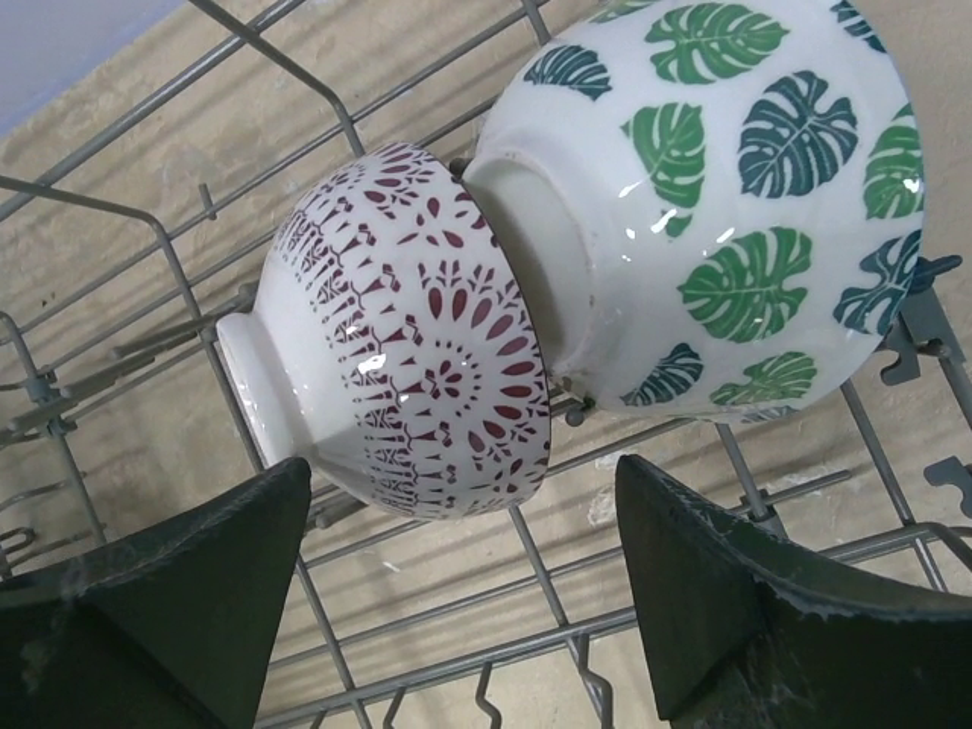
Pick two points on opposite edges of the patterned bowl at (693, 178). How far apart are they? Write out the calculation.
Physical size: about 8.7 cm
Edge pixels: (483, 210), (922, 210)
Size in pixels = 922 - 483 = 439 px
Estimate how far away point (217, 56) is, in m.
0.203
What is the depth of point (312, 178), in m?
0.303
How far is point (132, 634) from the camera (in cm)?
7.6
